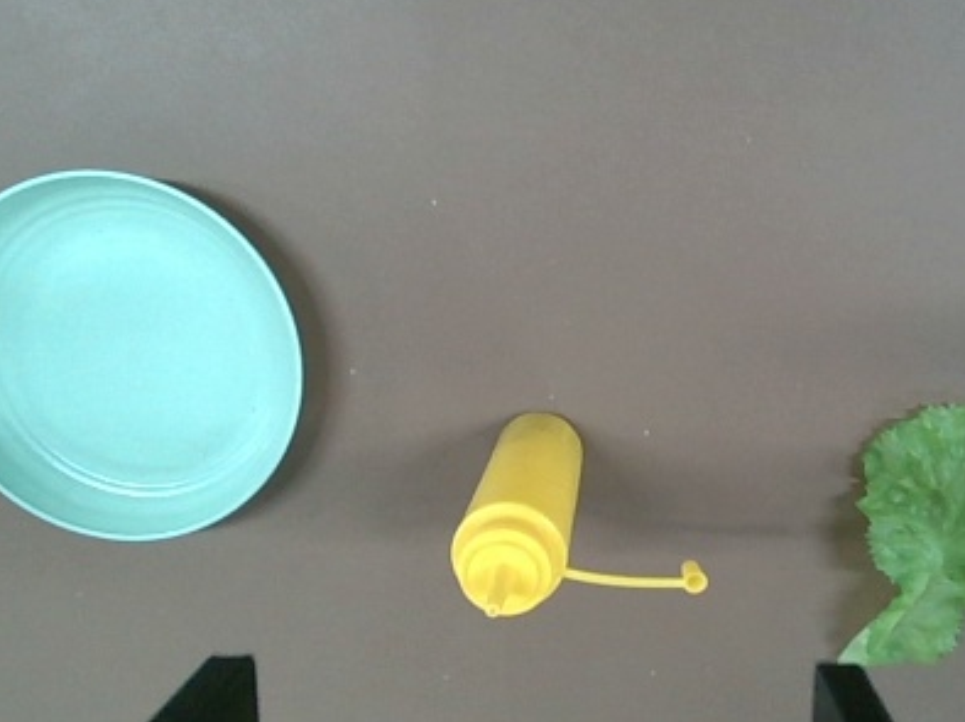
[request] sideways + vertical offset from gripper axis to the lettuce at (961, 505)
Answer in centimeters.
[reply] To center the lettuce at (961, 505) on the tool axis, the gripper moves 20.8 cm to the right and 7.1 cm down.
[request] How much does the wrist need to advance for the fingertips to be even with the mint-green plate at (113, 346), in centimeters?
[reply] About 34.7 cm.
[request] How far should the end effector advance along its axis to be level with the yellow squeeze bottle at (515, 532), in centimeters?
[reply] Estimated 20.7 cm.
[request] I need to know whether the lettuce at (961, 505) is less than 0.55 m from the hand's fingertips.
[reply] yep
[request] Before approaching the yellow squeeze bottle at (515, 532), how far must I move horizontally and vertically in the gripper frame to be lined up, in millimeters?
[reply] It's 23 mm to the left and 41 mm down.
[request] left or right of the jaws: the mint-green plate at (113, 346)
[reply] Left, as far as I can tell.
